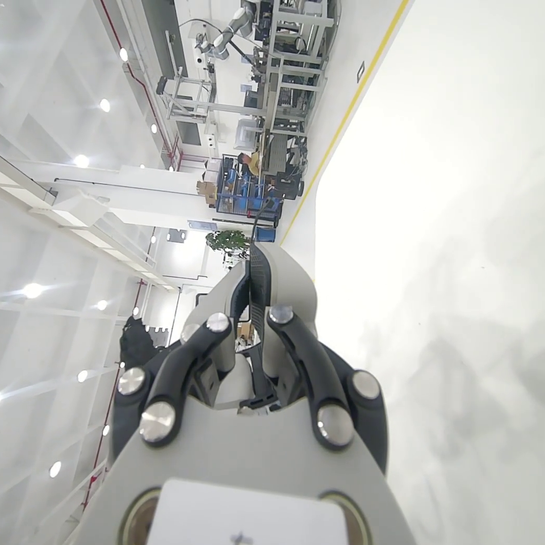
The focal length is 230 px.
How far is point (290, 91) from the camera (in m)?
3.525
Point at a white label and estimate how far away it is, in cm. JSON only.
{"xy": [197, 516], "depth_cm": 4.3}
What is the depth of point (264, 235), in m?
5.474
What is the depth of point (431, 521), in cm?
18.1
